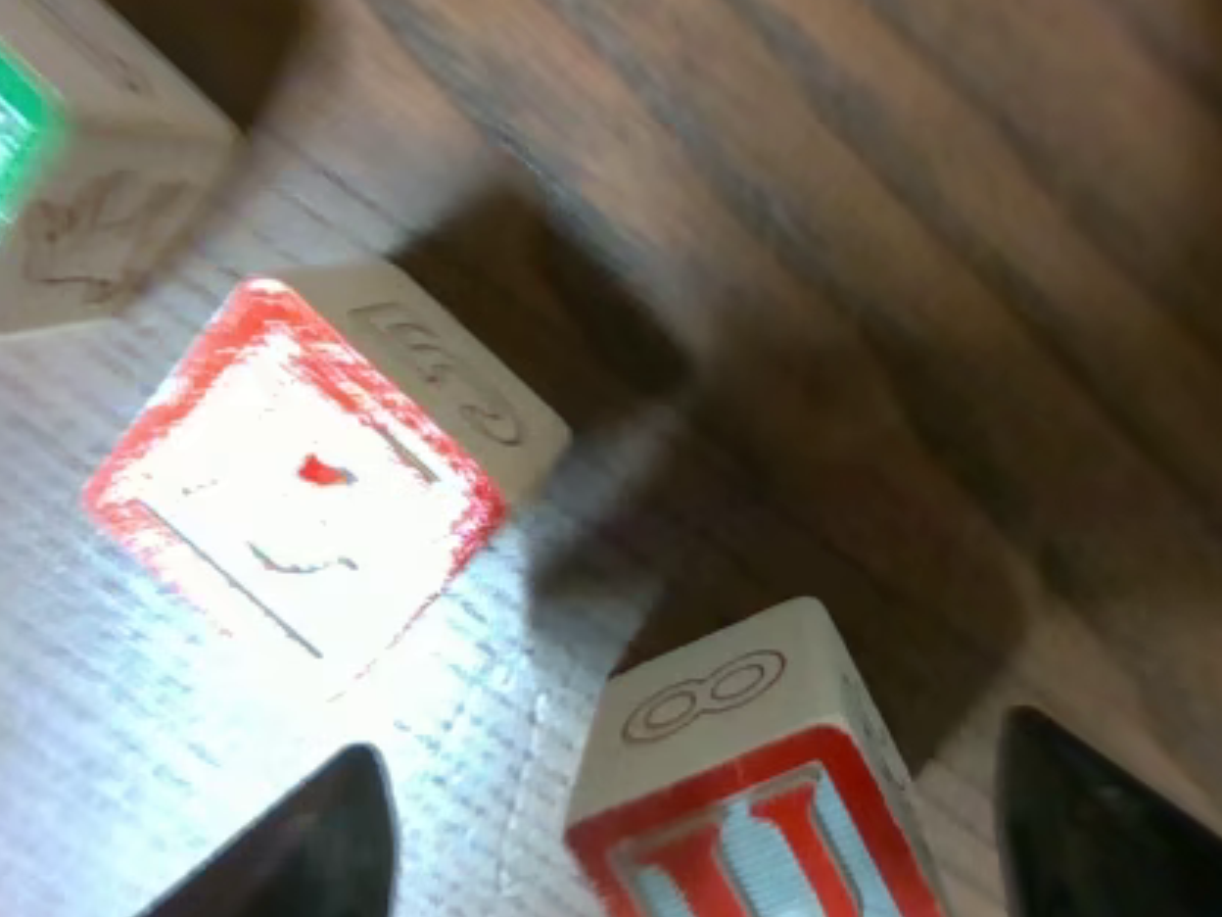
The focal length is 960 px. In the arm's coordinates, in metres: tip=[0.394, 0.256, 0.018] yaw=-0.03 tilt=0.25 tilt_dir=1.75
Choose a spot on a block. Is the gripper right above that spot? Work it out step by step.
Block: pixel (744, 842)
Where the gripper would land: (664, 809)
Offset right in the picture ≈ 0.008 m
Offset up in the picture ≈ 0.000 m
Picture right, in the arm's axes = (cos(yaw), sin(yaw)) = (cos(-0.03), sin(-0.03)) = (1.000, -0.030)
Picture up, in the arm's axes = (-sin(yaw), cos(yaw)) = (0.030, 1.000)
Move = offset right × picture right + offset up × picture up = 0.008 × (1.000, -0.030) + 0.000 × (0.030, 1.000) = (0.008, 0.000) m
Goal = tip + move = (0.394, 0.256) + (0.008, 0.000) = (0.402, 0.256) m
Length of the move = √(0.008² + 0.000²) = 0.008 m
Lined up (within 0.02 m)? 0.008 < 0.02, so yes
